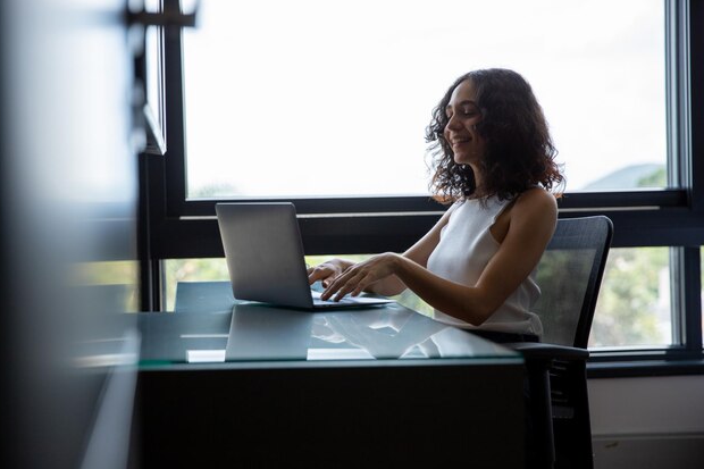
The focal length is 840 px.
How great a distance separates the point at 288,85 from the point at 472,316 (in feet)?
3.91

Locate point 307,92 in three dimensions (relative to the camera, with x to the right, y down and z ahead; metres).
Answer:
(-0.14, -0.46, 2.69)

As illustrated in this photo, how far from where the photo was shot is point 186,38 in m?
2.64

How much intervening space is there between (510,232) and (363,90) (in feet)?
3.26

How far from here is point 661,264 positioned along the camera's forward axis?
2.79 metres

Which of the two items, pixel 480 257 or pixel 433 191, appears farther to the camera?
pixel 433 191

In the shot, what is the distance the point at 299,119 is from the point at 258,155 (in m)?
0.17

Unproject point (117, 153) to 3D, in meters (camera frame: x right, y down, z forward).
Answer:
(-0.24, -0.08, 0.85)

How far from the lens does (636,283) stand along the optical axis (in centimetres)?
278

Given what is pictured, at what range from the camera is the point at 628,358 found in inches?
109

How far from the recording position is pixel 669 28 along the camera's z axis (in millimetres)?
2797

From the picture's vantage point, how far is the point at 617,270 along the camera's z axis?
109 inches

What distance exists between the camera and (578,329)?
1.77 metres

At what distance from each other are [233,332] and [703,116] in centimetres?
208

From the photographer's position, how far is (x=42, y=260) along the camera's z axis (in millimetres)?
358

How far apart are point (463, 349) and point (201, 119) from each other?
183 cm

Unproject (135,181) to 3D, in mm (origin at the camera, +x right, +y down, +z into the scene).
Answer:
(-344, -85, 1333)

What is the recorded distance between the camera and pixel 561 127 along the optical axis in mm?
2762

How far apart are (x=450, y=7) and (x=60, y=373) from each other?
8.24 ft

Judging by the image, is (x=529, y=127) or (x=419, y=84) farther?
(x=419, y=84)

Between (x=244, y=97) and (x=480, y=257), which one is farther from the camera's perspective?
(x=244, y=97)
